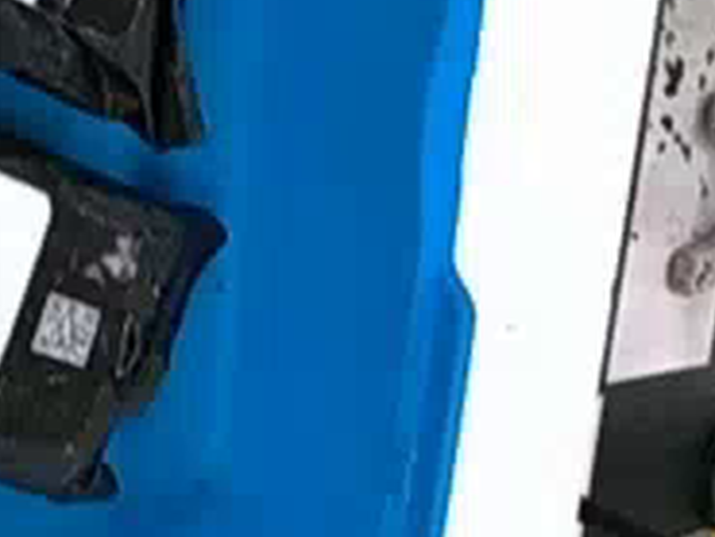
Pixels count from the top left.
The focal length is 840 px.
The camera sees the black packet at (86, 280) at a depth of 19.1 centimeters.
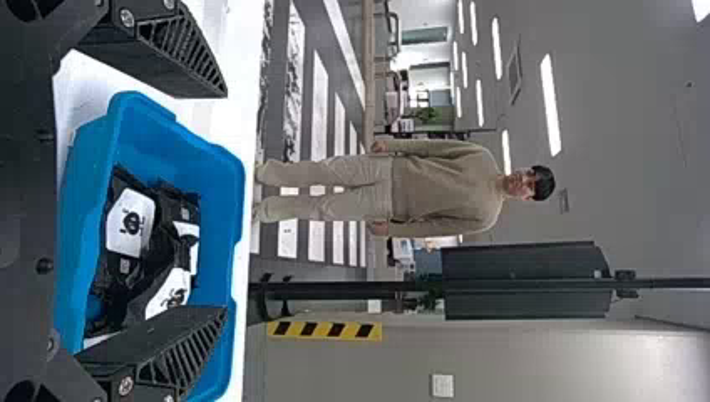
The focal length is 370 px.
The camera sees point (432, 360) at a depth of 224.1 centimeters.
